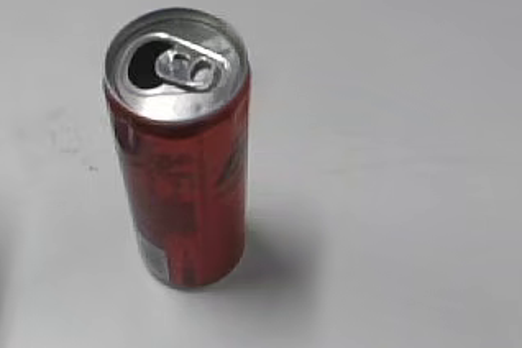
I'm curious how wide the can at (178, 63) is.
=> About 2.0 inches.
